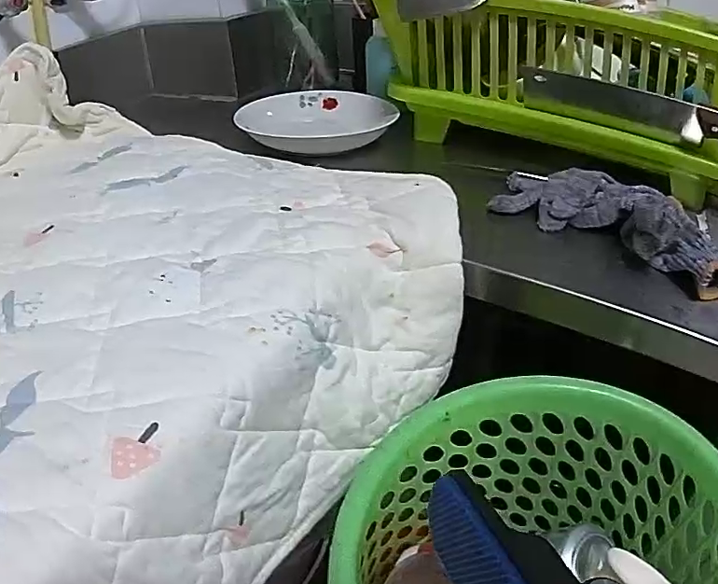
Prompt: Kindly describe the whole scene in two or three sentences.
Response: A white quilted cloth with pale printed motifs is spread across the left side of the scene, over a dark counter with a metallic edge. Behind it, a white dish stands near a lime-green rack on which a broad metal blade is visible, and a grey cloth lies in front of the rack. At the lower right, a green basket with many holes contains assorted items, including a dark blue ridged object.

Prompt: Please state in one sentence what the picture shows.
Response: The picture shows a dark counter partly covered by a white patterned quilt, with a shallow dish, a green rack, a grey cloth and a green perforated basket nearby.

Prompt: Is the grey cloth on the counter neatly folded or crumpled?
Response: The grey cloth is crumpled.

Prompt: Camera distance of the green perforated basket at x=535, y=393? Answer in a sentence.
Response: The green perforated basket at x=535, y=393 sits about 0.36 meters away.

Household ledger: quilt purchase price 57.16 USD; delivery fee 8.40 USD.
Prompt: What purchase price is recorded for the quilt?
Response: 57.16 USD

